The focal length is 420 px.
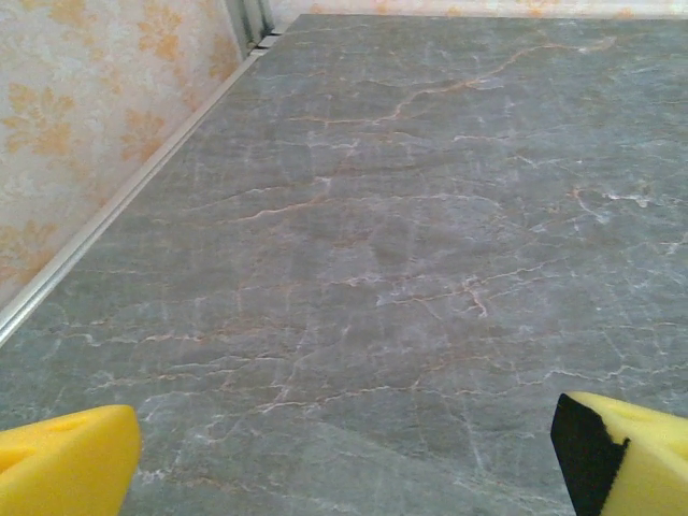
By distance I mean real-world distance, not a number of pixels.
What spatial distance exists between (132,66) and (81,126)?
72 mm

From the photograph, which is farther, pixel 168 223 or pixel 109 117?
pixel 109 117

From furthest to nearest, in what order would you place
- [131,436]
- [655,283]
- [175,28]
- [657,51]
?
[175,28], [657,51], [655,283], [131,436]

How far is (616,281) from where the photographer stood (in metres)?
0.197

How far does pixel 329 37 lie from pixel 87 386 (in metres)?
0.358

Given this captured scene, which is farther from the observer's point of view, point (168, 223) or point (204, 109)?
point (204, 109)

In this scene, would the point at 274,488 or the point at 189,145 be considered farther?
the point at 189,145

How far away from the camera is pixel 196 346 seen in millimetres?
206

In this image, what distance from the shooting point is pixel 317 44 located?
396 millimetres

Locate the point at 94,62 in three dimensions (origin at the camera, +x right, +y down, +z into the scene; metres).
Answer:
(-0.189, -0.152, 0.324)

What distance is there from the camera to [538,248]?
215 mm

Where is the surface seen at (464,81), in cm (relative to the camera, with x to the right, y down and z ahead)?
(9.7, -13.6, 32.3)

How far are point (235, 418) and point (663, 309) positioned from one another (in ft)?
0.635

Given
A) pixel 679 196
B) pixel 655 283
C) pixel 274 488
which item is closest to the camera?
pixel 274 488

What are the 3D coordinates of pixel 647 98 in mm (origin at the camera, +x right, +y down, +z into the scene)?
(206, -107, 279)

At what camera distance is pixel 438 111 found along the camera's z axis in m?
0.302

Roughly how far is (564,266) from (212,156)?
239 millimetres

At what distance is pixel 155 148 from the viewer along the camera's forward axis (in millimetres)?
389

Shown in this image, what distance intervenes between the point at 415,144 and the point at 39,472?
0.262m

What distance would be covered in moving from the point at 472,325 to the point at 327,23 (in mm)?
360

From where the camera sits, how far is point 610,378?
0.170m

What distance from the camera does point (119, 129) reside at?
0.354 metres

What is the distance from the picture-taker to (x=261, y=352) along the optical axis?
0.655 feet
